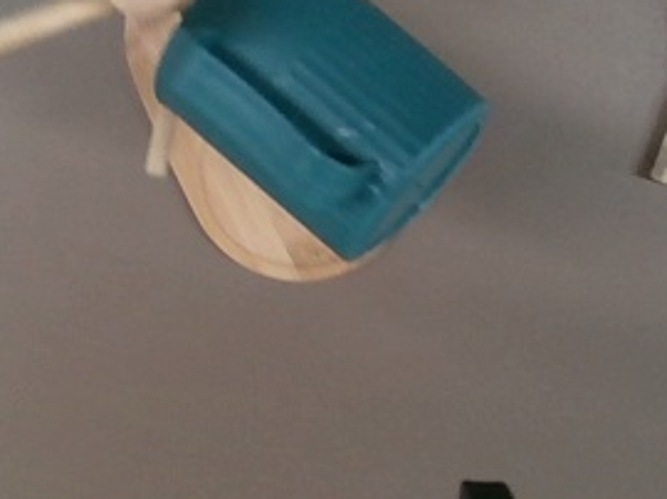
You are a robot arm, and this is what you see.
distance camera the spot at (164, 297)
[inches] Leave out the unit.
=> 23.3
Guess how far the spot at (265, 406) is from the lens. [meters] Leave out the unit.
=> 0.614
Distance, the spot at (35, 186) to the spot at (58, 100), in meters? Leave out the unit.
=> 0.055
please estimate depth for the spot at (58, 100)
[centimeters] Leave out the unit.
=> 55.9
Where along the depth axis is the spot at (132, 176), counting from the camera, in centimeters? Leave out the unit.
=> 57.3
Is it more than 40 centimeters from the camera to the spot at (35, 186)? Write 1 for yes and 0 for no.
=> 1
